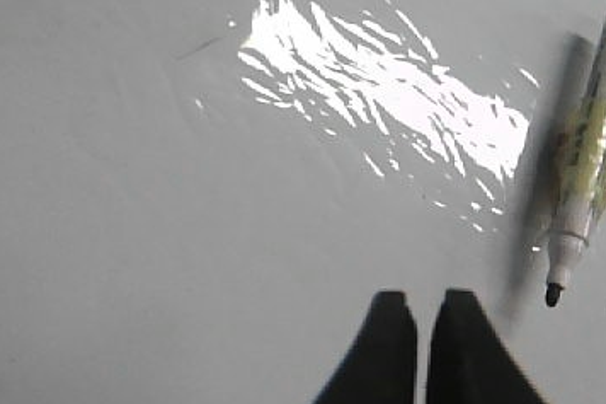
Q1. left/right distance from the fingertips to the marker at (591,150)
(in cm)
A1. That's 6.4 centimetres to the right.

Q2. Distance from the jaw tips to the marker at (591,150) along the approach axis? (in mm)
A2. 189 millimetres from the fingertips.

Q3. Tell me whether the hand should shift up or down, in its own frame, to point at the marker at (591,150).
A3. Move down.

